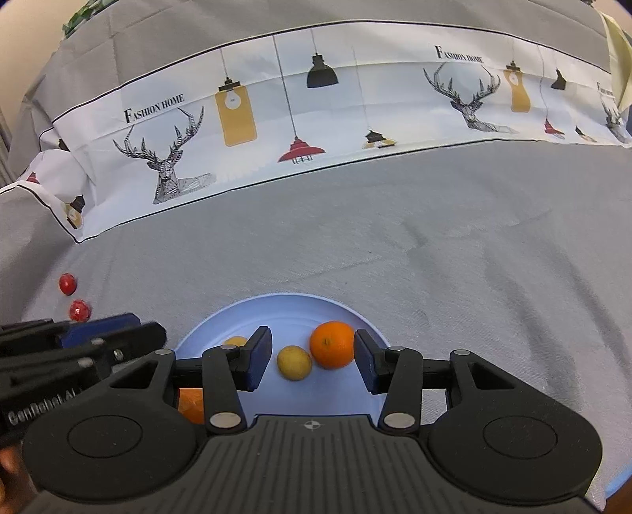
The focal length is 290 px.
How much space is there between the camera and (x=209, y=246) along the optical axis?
0.363 metres

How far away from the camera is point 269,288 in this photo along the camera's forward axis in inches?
11.94

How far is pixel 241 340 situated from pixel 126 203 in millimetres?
429

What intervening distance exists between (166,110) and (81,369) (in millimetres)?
533

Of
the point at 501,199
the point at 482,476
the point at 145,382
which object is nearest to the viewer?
the point at 482,476

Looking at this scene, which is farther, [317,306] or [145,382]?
[317,306]

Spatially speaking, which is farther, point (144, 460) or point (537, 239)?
point (537, 239)

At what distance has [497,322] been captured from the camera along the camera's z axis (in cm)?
22.6

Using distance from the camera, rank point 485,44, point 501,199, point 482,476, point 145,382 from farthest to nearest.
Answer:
1. point 485,44
2. point 501,199
3. point 145,382
4. point 482,476

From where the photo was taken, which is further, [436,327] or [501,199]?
[501,199]

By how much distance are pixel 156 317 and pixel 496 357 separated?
0.342 meters

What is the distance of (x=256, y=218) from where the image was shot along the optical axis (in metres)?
0.385

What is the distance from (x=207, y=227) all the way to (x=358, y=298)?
23.7cm

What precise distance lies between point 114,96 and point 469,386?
0.667 meters

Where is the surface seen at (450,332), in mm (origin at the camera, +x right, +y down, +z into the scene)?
(118, 58, 232)

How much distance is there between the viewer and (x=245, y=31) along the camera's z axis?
15.70 inches

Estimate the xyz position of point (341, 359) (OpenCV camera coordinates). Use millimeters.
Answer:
(21, 71, 216)

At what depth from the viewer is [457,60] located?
0.437 metres

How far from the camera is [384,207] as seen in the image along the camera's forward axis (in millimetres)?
359

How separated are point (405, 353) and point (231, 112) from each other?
0.527 meters

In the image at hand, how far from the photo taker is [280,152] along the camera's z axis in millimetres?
493

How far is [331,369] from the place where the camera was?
0.738ft

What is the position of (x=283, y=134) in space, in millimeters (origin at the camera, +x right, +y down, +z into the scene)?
(-55, -238, 499)
